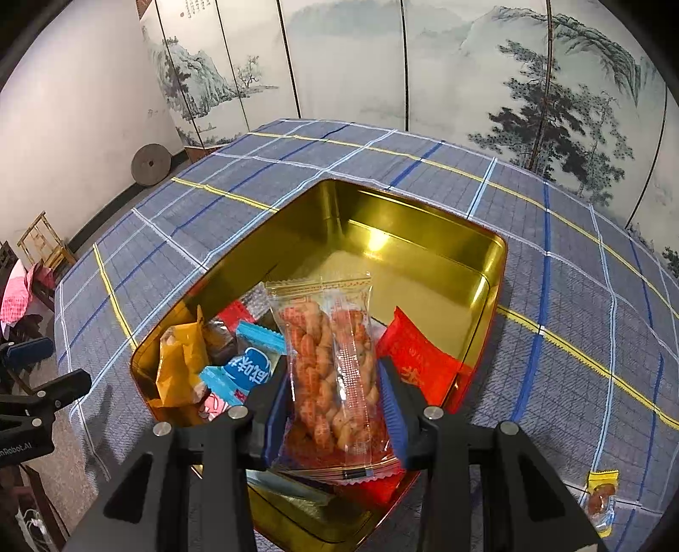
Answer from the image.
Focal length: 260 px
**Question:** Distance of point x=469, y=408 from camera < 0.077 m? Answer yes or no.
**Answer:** No.

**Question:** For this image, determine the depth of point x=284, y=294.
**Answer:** 133 mm.

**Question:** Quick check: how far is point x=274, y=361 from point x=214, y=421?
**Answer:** 69 mm.

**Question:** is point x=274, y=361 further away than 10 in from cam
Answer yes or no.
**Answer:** No.

